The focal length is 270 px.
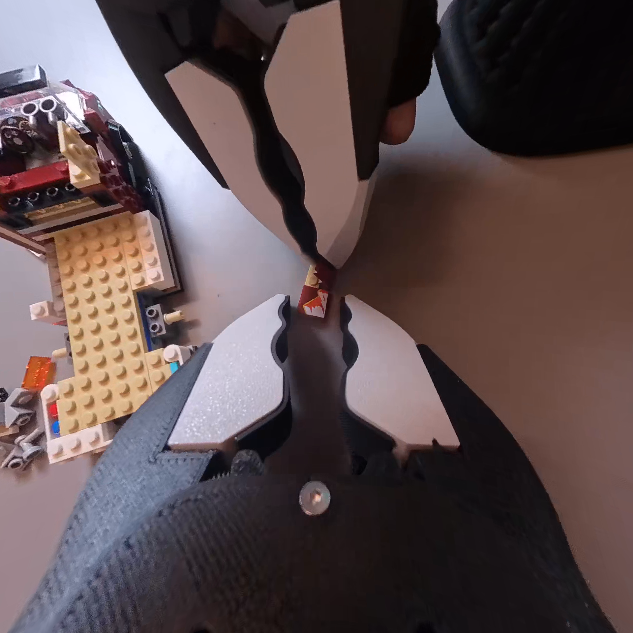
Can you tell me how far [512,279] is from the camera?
151 mm

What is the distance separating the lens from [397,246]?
0.155 metres

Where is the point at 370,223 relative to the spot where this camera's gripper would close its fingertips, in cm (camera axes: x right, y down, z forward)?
(3.3, -4.6, 1.4)

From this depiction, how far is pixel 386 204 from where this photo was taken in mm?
160

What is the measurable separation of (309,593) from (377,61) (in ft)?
0.348

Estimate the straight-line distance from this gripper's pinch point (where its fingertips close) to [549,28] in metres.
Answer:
0.218

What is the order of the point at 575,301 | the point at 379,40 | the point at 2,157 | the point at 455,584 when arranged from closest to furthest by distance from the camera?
1. the point at 455,584
2. the point at 379,40
3. the point at 2,157
4. the point at 575,301

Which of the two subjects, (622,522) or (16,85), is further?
(622,522)

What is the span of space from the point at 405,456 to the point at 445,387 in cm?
2.5

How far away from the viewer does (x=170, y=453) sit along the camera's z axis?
0.200 ft

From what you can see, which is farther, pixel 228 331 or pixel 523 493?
pixel 228 331

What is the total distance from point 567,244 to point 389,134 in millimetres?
137

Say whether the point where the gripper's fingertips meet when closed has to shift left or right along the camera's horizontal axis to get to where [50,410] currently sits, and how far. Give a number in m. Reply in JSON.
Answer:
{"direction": "left", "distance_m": 0.119}

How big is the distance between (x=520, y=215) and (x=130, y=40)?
0.197m

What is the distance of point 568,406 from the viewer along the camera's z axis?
138 mm

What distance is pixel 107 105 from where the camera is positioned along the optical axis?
174mm

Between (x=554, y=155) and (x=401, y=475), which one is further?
(x=554, y=155)

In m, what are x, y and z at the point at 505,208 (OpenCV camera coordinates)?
(0.114, -0.065, 0.160)

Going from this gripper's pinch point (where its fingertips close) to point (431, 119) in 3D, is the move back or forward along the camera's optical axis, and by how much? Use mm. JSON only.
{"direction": "forward", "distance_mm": 27}

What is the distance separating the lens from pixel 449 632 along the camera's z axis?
0.119 ft

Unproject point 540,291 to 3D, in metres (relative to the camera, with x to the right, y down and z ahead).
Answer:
(0.126, -0.014, 0.150)

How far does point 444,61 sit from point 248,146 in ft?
0.546

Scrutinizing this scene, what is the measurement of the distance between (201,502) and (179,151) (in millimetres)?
193

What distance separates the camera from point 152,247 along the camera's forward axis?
0.133 metres

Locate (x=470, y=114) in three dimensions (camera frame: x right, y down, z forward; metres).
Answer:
(0.094, -0.123, 0.162)

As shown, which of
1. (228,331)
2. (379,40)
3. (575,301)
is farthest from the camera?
(575,301)

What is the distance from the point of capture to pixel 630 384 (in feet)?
0.457
